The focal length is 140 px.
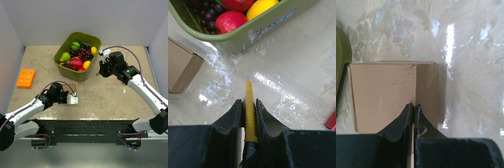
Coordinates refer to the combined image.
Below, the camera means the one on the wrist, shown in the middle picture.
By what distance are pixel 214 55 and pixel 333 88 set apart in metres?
0.33

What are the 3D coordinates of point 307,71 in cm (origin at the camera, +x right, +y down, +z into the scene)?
(14.9, -3.4, 36.9)

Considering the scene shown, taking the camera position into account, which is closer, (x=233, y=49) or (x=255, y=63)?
(x=233, y=49)

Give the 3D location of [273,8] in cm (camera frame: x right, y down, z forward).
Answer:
(3.3, -11.4, 21.0)

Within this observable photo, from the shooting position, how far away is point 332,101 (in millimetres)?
363

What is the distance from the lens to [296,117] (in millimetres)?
365

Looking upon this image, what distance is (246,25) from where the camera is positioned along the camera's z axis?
0.21 metres

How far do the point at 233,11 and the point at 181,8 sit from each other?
113 millimetres

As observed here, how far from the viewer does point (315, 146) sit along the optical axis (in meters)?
0.03

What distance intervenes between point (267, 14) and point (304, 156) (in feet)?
0.72

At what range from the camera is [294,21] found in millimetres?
377

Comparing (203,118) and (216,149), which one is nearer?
(216,149)

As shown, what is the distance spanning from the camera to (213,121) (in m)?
0.37

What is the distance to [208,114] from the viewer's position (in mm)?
375

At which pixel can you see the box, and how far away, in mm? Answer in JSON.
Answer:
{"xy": [168, 63], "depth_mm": 321}

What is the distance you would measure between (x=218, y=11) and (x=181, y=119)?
30.1 cm

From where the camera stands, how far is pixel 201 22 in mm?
327
